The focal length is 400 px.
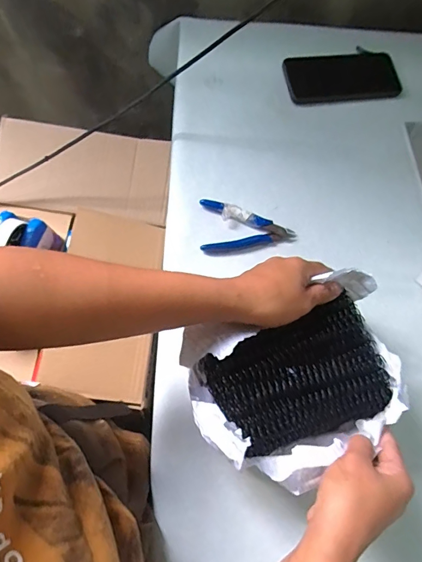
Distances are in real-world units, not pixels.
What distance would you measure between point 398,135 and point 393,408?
1.300 feet

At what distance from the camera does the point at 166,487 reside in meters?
0.41

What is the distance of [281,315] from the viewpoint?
35.1 cm

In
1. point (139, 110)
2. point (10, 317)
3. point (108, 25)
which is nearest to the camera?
point (10, 317)

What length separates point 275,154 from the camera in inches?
22.07

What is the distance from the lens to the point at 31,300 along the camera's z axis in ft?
0.93

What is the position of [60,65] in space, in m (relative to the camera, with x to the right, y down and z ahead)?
(-0.338, -0.485, 0.897)

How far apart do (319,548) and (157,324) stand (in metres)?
0.20

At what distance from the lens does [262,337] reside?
36.9 centimetres

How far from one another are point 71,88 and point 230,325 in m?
0.85

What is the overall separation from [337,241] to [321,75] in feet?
0.88

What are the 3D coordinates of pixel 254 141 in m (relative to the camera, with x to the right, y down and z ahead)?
(0.062, -0.199, 0.568)

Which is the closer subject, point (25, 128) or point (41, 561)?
point (41, 561)

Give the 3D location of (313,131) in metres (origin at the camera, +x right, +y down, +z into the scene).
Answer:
(0.147, -0.214, 0.570)

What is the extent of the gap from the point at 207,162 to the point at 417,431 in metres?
0.42

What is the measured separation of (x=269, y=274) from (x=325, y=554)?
0.21m

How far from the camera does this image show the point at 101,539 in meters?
0.24

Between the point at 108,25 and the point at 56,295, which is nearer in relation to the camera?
the point at 56,295

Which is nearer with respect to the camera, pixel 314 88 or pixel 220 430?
pixel 220 430

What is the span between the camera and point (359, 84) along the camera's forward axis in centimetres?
60.0

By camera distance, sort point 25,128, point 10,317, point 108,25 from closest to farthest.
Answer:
point 10,317
point 25,128
point 108,25

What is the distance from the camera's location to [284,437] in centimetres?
35.1

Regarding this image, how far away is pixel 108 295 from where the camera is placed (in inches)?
11.91
